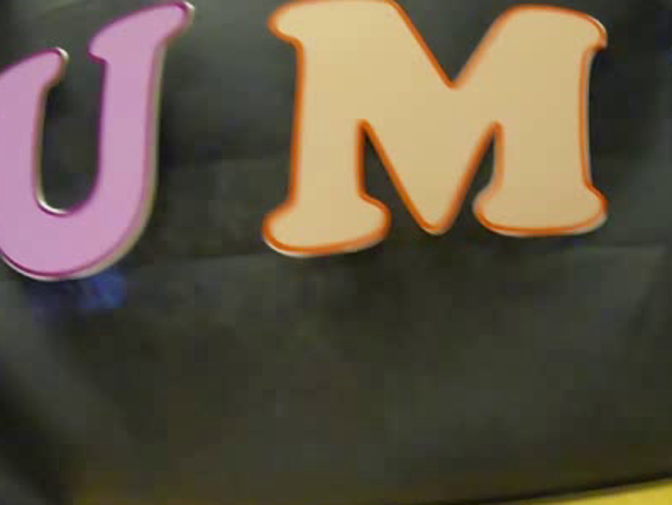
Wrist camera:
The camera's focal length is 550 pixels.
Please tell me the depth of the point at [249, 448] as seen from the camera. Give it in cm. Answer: About 54.1 centimetres.
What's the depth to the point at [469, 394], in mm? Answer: 526 millimetres, roughly.
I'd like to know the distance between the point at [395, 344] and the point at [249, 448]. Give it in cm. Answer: roughly 20.0 centimetres
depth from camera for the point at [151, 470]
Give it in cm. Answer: Estimated at 54.7 centimetres.
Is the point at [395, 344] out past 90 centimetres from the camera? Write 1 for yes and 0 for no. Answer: 0
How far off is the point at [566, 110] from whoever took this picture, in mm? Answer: Depth: 522 millimetres.
